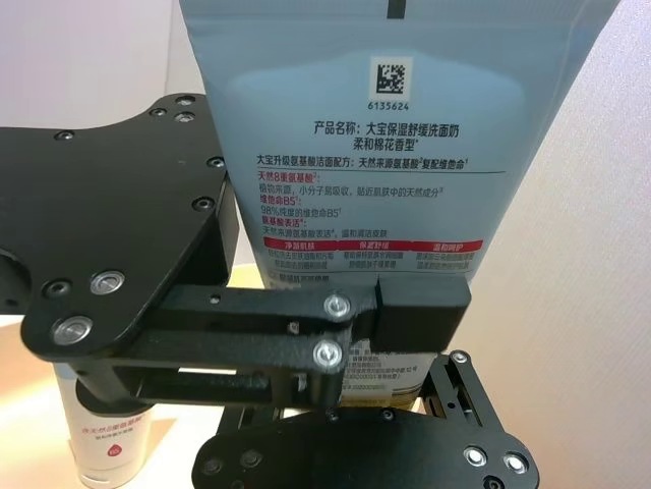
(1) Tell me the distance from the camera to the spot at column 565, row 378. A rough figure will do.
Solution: approximately 288 millimeters
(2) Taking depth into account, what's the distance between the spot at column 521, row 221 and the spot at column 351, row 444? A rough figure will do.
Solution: approximately 237 millimeters
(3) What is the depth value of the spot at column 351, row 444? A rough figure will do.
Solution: approximately 111 millimeters
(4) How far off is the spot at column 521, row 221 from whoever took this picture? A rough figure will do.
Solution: approximately 292 millimeters
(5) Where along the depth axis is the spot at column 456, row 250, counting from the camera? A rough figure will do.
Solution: approximately 84 millimeters
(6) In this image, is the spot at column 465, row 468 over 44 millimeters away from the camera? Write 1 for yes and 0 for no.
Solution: 1
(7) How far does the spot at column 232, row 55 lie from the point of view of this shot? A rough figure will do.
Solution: approximately 62 millimeters
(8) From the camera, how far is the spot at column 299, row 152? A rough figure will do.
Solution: approximately 71 millimeters
